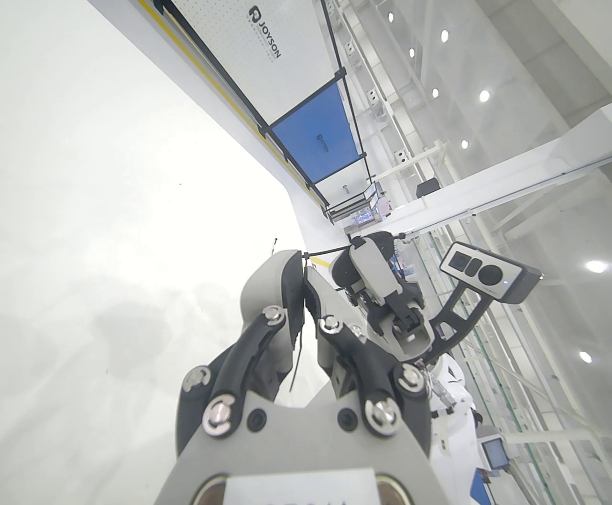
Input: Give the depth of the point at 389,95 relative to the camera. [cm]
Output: 425.6
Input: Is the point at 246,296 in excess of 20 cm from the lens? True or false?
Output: false
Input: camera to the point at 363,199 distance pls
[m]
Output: 3.522
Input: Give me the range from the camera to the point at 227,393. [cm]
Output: 6.2
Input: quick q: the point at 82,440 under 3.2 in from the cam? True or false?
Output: false
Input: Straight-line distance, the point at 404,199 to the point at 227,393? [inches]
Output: 178.0
